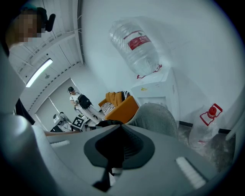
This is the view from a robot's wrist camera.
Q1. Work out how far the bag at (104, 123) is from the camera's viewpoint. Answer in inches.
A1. 14.0

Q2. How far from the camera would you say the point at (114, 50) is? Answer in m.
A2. 0.712

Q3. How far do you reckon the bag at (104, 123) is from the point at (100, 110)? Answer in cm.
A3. 273.0

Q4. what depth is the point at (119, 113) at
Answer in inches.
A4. 40.7

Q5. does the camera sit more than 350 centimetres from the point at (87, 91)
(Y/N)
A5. N.

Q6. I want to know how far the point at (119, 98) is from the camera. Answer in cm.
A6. 126.0

